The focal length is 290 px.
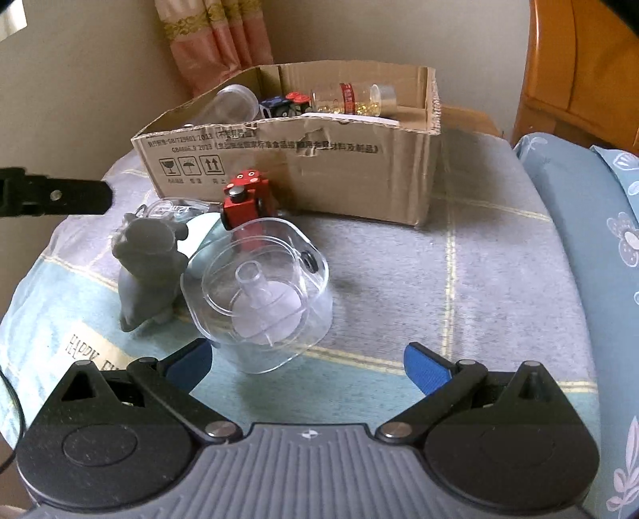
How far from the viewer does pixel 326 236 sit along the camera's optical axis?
0.702 feet

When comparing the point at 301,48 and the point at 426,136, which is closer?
the point at 426,136

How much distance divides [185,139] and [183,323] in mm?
138

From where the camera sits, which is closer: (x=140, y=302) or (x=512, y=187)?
(x=140, y=302)

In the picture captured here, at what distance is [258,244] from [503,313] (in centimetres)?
15.5

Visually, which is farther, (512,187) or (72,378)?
(512,187)

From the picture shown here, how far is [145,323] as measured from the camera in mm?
185

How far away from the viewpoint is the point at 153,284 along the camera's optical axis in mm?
158

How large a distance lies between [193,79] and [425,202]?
0.736 metres

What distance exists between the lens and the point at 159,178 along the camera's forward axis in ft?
0.803

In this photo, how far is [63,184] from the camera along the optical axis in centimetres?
10.2

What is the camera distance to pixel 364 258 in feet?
0.649

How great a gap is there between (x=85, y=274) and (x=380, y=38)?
902mm

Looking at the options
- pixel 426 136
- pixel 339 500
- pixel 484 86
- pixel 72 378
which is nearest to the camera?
pixel 339 500

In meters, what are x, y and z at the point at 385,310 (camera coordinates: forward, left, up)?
(0.171, -0.045, -0.021)

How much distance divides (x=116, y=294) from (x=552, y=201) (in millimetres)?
624

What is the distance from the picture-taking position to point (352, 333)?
6.47 inches

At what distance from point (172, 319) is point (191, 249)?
50 mm

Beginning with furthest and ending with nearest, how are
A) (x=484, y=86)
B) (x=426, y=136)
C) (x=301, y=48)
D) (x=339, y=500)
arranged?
1. (x=301, y=48)
2. (x=484, y=86)
3. (x=426, y=136)
4. (x=339, y=500)

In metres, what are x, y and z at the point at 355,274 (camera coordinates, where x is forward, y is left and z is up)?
(0.190, -0.030, 0.000)

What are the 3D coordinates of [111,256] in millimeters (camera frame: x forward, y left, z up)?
(234, 184, 16)

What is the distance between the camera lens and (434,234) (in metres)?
0.204

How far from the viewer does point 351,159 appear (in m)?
0.177
